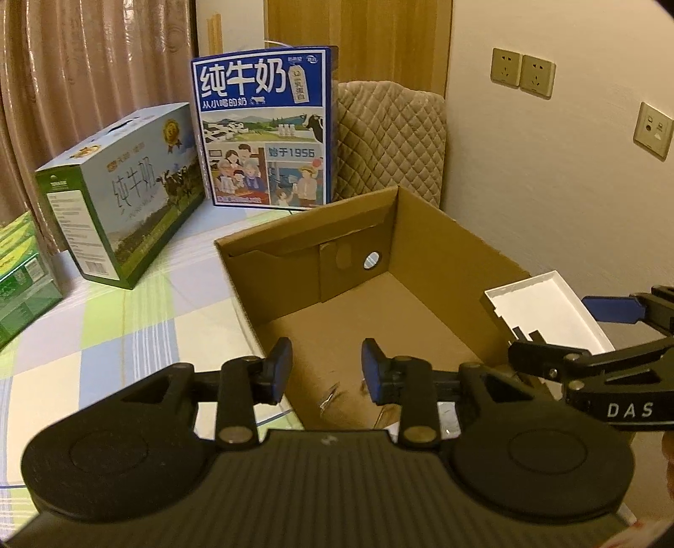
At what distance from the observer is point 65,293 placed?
1.239 ft

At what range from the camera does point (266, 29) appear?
1.434 feet

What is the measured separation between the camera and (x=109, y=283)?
0.392 meters

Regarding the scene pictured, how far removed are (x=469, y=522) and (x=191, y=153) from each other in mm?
599

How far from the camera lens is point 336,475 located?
50 millimetres

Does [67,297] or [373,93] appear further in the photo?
[373,93]

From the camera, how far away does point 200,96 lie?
0.423 metres

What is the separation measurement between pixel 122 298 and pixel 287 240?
0.278 metres

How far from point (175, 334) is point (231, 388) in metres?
0.308

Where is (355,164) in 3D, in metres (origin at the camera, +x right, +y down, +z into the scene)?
(0.053, -0.217, 0.629)

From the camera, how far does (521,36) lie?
46.4 centimetres

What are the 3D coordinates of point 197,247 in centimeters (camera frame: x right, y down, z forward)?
(-20.9, -3.5, 46.9)

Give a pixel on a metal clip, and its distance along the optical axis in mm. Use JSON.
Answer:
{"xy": [330, 396], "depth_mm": 291}

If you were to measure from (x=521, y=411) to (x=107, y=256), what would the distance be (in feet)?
1.505

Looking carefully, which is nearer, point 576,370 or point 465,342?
point 576,370

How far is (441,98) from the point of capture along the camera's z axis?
0.666 m

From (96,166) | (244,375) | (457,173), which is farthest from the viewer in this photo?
(457,173)

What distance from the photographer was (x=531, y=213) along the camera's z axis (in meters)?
0.652
